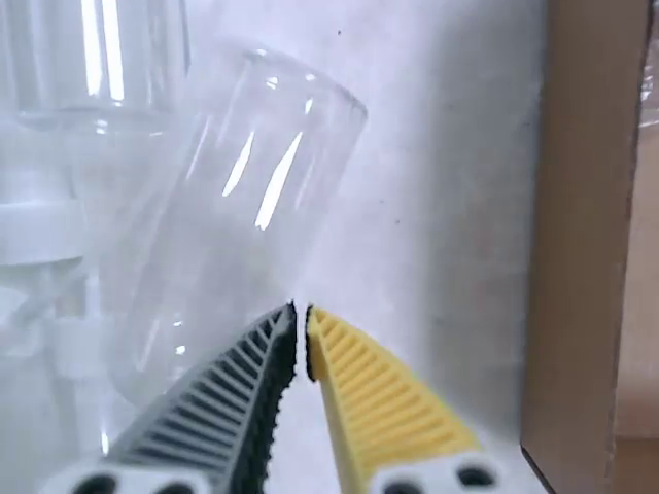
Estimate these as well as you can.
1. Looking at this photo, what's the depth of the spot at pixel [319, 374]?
Looks like 12.7 cm.
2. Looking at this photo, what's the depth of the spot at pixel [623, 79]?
Looks like 10.1 cm.
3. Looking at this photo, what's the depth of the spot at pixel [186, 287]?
Looks like 15.0 cm.
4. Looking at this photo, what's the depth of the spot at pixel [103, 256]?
Looks like 14.7 cm.
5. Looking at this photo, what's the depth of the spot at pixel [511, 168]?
Looks like 14.5 cm.
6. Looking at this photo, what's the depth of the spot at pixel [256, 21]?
Looks like 14.1 cm.
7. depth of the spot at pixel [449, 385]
About 15.1 cm.
